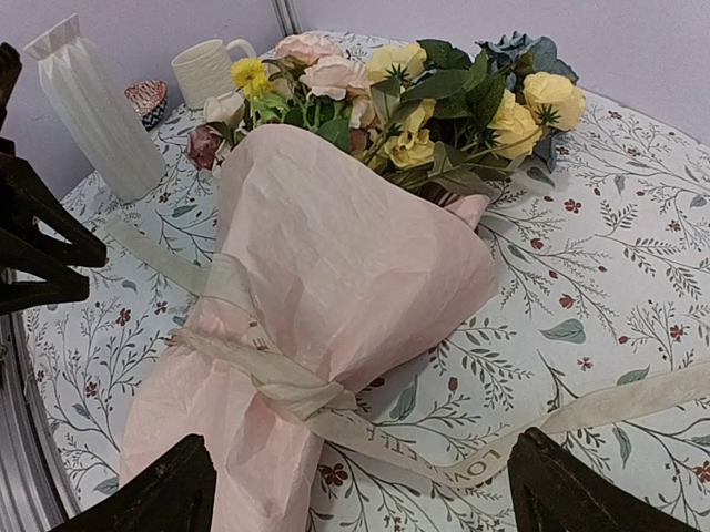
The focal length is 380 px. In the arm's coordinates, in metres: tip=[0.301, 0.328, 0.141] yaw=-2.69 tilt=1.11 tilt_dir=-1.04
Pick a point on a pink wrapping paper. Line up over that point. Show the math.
Pink wrapping paper: at (363, 270)
Spot straight below the gripper: (400, 485)
Gap right in the picture ≈ -0.009 m
Gap up in the picture ≈ 0.114 m
Picture right, in the arm's axes = (cos(yaw), sin(yaw)) = (cos(-2.69), sin(-2.69)) = (-0.900, -0.436)
Picture up, in the arm's axes = (-sin(yaw), cos(yaw)) = (0.436, -0.900)
Move = gap right × picture right + gap up × picture up = -0.009 × (-0.900, -0.436) + 0.114 × (0.436, -0.900) = (0.058, -0.099) m
New position = tip + move = (0.301, 0.328) + (0.058, -0.099) = (0.359, 0.229) m
Length of the move = √(0.058² + (-0.099)²) = 0.115 m
Lined up before moving (within 0.02 m)? 0.115 ≥ 0.02, so no
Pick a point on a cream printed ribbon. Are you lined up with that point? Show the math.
Cream printed ribbon: at (322, 403)
Spot straight below the gripper: (400, 485)
Gap right in the picture ≈ -0.026 m
Gap up in the picture ≈ 0.033 m
Picture right, in the arm's axes = (cos(yaw), sin(yaw)) = (cos(-2.69), sin(-2.69)) = (-0.900, -0.436)
Picture up, in the arm's axes = (-sin(yaw), cos(yaw)) = (0.436, -0.900)
Move = gap right × picture right + gap up × picture up = -0.026 × (-0.900, -0.436) + 0.033 × (0.436, -0.900) = (0.038, -0.018) m
New position = tip + move = (0.301, 0.328) + (0.038, -0.018) = (0.339, 0.310) m
Length of the move = √(0.038² + (-0.018)²) = 0.042 m
Lined up (within 0.02 m)? 0.042 ≥ 0.02, so no
